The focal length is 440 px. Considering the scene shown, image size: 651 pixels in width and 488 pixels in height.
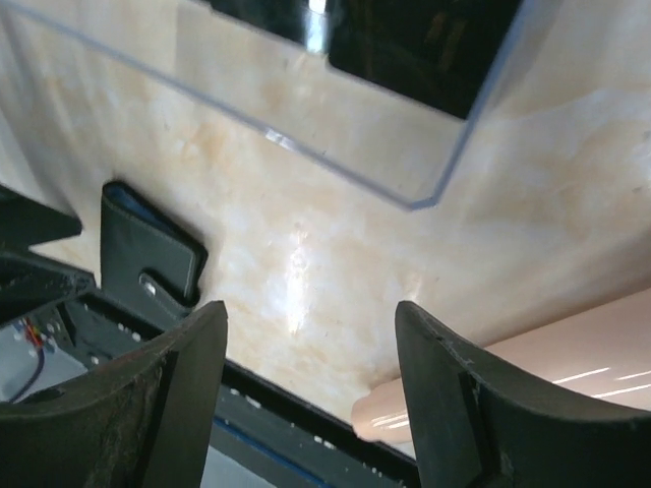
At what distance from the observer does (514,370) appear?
8.9 centimetres

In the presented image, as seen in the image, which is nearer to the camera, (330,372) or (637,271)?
(637,271)

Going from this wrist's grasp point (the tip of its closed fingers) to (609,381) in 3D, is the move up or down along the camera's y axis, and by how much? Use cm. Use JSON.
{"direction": "down", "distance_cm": 2.3}

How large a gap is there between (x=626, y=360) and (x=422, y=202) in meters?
0.087

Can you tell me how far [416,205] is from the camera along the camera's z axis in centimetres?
18.1

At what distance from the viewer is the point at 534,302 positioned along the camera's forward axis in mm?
179

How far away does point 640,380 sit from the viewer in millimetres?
134

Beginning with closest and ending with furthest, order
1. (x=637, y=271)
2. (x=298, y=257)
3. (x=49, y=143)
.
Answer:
(x=637, y=271) < (x=298, y=257) < (x=49, y=143)

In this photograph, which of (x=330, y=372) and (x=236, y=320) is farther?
(x=236, y=320)

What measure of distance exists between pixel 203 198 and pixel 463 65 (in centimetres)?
15.8

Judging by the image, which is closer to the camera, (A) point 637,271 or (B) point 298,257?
(A) point 637,271

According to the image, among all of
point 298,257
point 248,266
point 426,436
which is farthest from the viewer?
point 248,266

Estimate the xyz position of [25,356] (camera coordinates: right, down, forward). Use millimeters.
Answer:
(-400, 150, 577)

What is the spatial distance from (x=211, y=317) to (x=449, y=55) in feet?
0.343

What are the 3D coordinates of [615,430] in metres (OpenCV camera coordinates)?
(0.028, 0.018, 0.043)

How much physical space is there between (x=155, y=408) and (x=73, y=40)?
0.723ft

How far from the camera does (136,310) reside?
320 mm

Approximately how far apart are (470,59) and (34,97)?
26.5 centimetres

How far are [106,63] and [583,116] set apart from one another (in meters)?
0.217

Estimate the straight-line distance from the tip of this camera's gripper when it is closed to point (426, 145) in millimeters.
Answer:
74

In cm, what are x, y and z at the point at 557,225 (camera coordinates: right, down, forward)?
(8.3, -0.7, 15.7)

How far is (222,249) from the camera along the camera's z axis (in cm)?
26.0

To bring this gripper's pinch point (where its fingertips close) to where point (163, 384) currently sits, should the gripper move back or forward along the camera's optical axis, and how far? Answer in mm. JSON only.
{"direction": "back", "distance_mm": 63}

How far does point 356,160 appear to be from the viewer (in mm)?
183

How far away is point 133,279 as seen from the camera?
0.976 feet

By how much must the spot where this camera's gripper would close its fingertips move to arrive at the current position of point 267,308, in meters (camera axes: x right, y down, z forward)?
(-0.031, 0.018, 0.122)

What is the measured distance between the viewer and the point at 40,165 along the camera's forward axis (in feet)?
1.017
